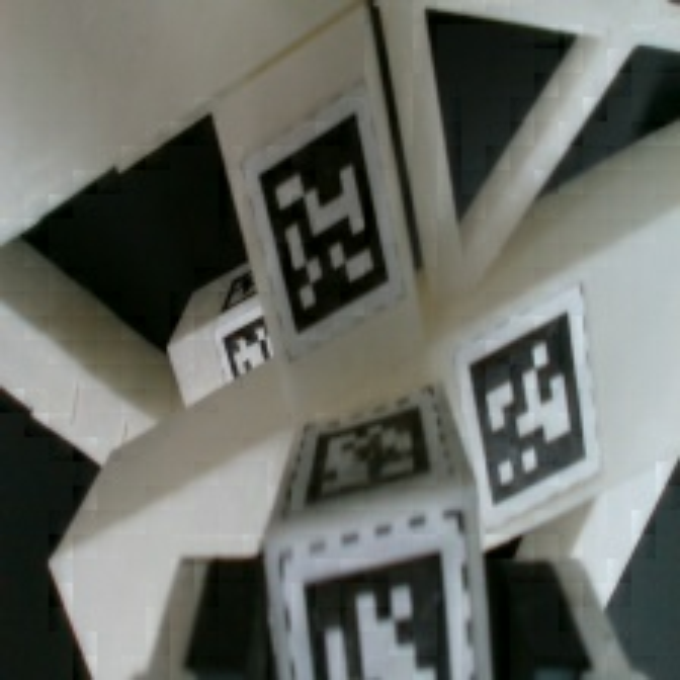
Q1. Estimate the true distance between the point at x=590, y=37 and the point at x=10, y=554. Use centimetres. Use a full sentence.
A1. A straight line from the point at x=590, y=37 to the point at x=10, y=554 would be 27.1 centimetres long.

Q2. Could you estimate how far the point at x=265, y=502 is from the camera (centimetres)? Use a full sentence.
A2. In this image, the depth of the point at x=265, y=502 is roughly 10.7 centimetres.

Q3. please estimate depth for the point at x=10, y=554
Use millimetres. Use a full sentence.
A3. In this image, the depth of the point at x=10, y=554 is roughly 235 millimetres.

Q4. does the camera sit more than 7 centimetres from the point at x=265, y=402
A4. Yes.

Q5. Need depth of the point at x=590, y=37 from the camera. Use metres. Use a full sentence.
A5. Along the camera's viewing axis, the point at x=590, y=37 is 0.099 metres out.

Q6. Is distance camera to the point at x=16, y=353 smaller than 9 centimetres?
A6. No.

